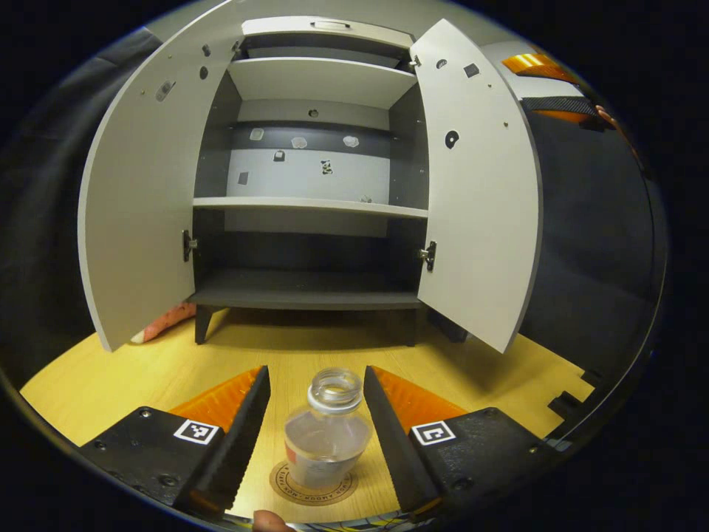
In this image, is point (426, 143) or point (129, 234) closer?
point (129, 234)

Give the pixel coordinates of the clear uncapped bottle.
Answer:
[327, 443]

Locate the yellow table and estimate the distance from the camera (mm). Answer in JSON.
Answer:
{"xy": [142, 369], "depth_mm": 247}

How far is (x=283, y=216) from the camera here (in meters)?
0.585

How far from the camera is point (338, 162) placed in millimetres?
632

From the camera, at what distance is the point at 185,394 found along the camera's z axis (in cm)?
23.7

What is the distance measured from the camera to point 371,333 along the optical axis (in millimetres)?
528

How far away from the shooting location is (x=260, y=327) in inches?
19.58

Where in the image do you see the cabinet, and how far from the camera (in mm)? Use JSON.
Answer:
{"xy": [308, 295], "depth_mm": 420}

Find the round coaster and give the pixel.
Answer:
(312, 488)

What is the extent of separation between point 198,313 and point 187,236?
177 mm

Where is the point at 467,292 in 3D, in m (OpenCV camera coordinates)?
(0.166, 0.042, 0.313)

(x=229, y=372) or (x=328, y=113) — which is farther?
(x=328, y=113)

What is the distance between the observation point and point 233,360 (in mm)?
359

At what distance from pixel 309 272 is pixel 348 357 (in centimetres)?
26.8

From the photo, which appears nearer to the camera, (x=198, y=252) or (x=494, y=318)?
(x=494, y=318)

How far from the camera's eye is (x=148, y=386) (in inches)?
8.54

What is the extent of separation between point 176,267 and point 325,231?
1.309 feet

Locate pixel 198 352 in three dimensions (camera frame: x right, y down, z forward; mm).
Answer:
(-296, 192, 355)

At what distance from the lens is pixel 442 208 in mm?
383

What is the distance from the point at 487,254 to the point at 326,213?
1.459 ft
